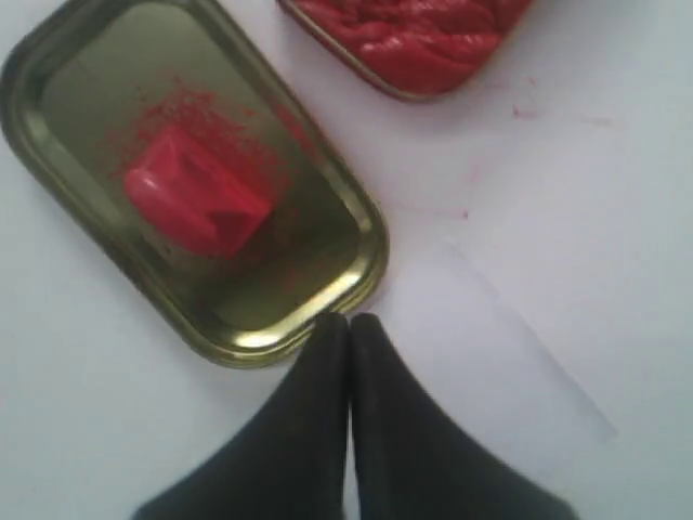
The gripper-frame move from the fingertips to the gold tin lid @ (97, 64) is eight centimetres left, six centimetres up and ten centimetres forward.
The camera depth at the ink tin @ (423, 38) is eighteen centimetres.
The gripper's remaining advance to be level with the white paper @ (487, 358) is seven centimetres.
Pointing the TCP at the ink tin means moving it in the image up.
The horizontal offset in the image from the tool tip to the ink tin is three centimetres right.
